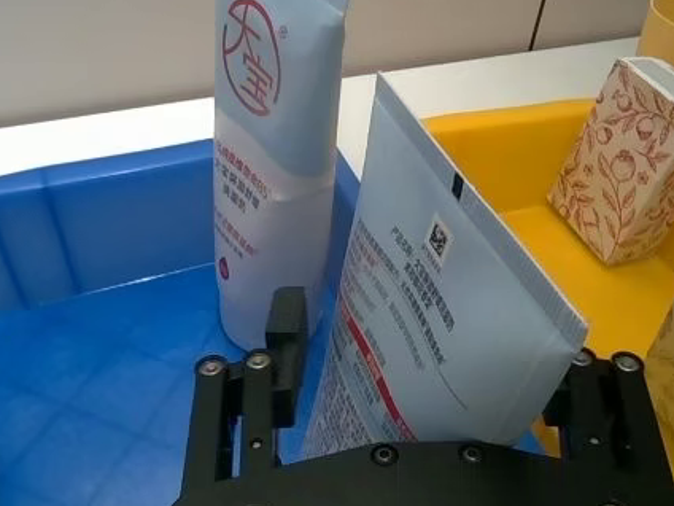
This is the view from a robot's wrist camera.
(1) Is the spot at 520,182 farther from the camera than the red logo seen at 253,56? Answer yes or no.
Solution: Yes.
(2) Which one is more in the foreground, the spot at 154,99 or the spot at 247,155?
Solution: spot at 247,155
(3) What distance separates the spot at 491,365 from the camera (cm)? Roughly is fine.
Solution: 12
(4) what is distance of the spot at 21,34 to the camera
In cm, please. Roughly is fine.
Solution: 39
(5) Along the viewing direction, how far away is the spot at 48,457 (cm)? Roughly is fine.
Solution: 25
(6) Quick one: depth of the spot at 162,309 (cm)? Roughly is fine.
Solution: 31
